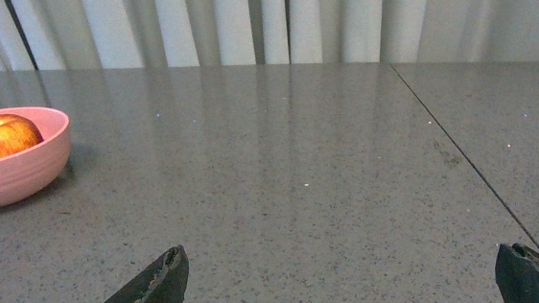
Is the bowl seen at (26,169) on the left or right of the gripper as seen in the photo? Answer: left
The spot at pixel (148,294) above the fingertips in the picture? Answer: no
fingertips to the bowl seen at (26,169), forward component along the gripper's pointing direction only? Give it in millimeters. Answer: 188
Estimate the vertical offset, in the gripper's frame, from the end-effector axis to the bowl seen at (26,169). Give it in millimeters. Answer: 84 down
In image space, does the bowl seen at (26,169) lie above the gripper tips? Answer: yes
